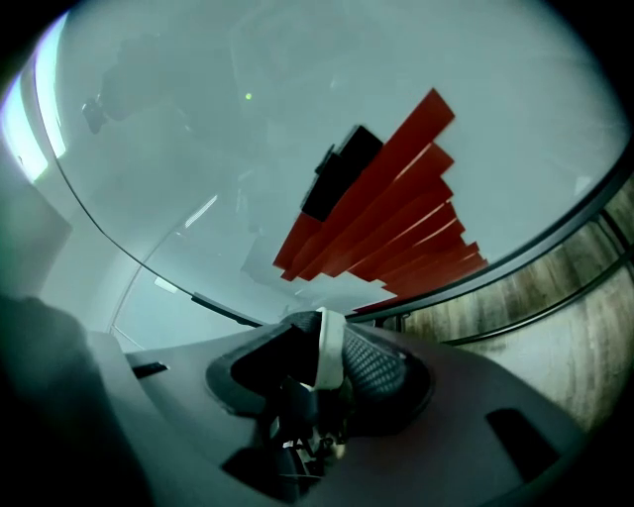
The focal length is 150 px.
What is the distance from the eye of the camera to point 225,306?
370 millimetres

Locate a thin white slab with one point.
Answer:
[327, 351]

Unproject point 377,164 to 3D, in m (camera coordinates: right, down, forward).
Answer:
(0.016, -0.023, 0.035)

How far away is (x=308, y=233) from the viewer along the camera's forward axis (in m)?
0.062

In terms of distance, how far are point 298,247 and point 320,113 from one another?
54 mm

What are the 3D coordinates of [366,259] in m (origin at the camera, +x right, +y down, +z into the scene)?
(0.023, 0.004, 0.068)

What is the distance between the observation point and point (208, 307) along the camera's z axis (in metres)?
0.374

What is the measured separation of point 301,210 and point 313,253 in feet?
0.082

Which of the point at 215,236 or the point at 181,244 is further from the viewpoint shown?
the point at 181,244

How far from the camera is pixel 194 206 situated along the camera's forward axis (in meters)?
0.060

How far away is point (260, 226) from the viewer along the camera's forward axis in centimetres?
6.4

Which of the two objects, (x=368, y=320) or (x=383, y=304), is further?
(x=368, y=320)

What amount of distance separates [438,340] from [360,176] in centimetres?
85.0

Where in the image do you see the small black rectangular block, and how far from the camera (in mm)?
(342, 170), 39 mm

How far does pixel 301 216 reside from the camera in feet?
0.182

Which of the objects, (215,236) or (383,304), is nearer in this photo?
(215,236)

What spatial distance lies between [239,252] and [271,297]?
0.262 feet

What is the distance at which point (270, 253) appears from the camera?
81mm

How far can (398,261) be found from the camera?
0.064m
